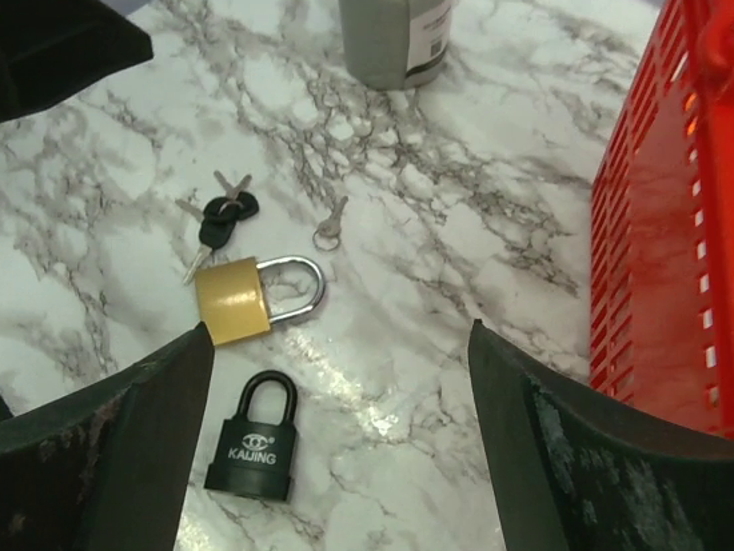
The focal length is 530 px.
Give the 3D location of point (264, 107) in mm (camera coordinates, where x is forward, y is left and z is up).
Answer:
(509, 100, 164)

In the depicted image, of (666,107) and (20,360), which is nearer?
(666,107)

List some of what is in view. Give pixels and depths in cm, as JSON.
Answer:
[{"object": "black padlock", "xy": [254, 442], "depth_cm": 35.0}]

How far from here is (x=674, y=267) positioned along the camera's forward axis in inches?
9.41

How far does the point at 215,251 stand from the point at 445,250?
19.3 centimetres

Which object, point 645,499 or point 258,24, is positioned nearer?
point 645,499

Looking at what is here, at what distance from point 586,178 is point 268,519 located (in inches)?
14.86

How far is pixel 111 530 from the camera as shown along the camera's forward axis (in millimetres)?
89

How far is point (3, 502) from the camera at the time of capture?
0.06 m

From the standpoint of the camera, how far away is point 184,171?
0.48 meters

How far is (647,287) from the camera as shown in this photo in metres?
0.27

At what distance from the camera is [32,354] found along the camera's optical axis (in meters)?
0.41

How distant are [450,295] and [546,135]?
0.616ft

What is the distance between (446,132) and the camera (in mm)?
488

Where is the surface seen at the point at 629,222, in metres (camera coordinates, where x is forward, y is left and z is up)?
(0.322, -0.161, 0.033)

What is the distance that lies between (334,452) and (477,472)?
100mm

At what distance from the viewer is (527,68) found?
20.45 inches
